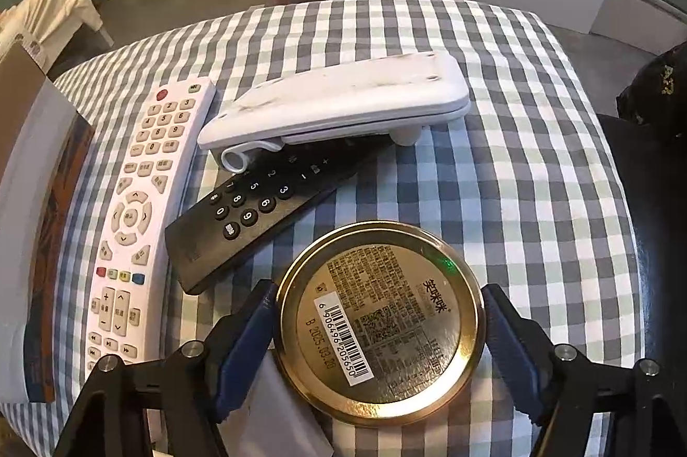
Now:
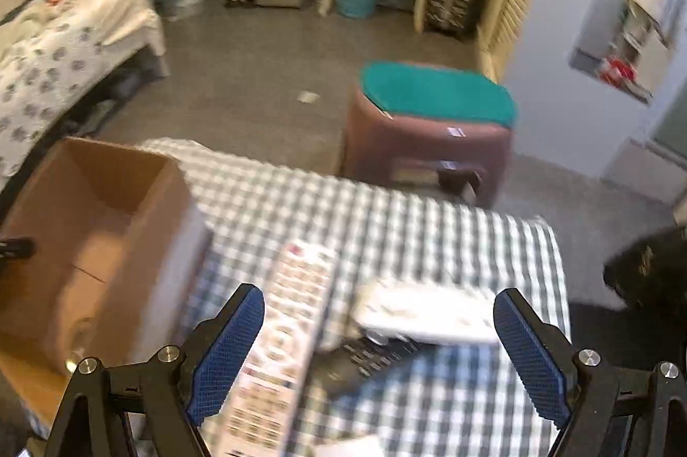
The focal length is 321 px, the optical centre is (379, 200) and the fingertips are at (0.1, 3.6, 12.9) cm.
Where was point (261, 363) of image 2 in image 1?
[111, 255]
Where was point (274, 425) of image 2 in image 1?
[128, 349]
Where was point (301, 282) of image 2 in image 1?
[162, 127]
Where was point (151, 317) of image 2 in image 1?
[3, 226]
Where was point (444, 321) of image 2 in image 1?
[348, 91]
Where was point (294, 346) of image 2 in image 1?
[145, 215]
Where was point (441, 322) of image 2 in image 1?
[341, 95]
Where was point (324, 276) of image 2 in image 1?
[190, 109]
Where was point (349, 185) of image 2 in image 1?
[238, 14]
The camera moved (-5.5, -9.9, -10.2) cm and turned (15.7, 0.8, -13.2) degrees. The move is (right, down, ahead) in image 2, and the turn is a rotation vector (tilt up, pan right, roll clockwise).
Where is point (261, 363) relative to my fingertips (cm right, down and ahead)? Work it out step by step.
In image 1: (111, 255)
Lens distortion: too large to triangulate
Depth by eye ≈ 21.4 cm
Right of the camera ≈ -9.2 cm
Down from the camera ≈ 12.7 cm
From the fingertips = (right, down, depth) − fingertips = (-9.2, 12.7, 21.4) − (0.1, 3.6, 12.9) = (-9.3, 9.1, 8.5) cm
Would the fingertips close on that exact spot? no
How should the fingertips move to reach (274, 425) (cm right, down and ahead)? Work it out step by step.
In image 1: (128, 349)
Lens distortion: too large to triangulate
Depth by eye ≈ 18.4 cm
Right of the camera ≈ -7.7 cm
Down from the camera ≈ 16.5 cm
From the fingertips = (right, down, depth) − fingertips = (-7.7, 16.5, 18.4) − (0.1, 3.6, 12.9) = (-7.8, 12.9, 5.5) cm
Would the fingertips close on that exact spot? no
